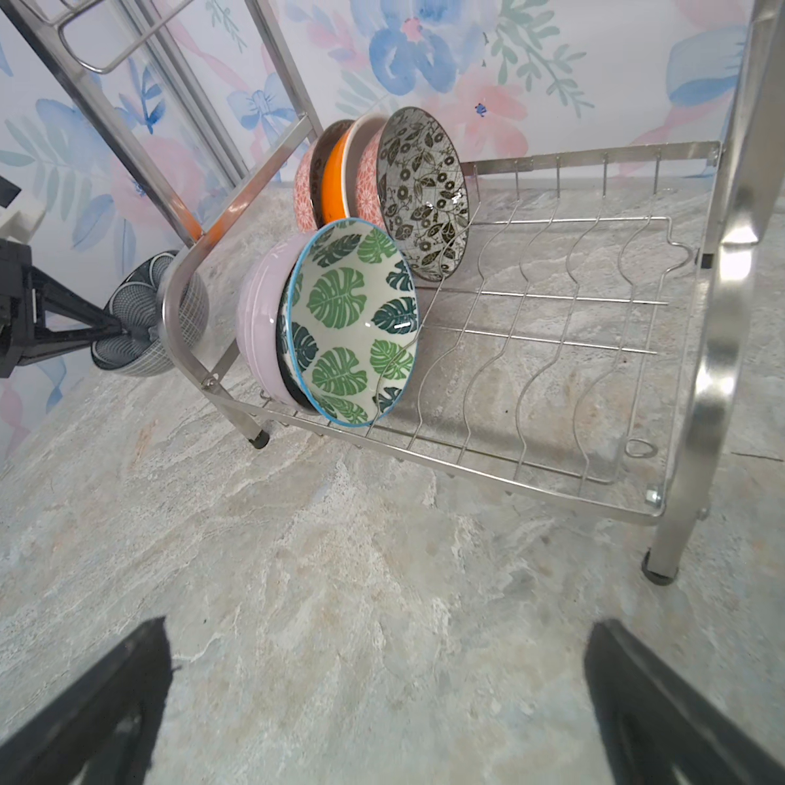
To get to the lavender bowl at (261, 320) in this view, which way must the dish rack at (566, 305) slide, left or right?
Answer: Left
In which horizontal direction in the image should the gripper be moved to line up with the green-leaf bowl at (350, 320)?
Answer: Left
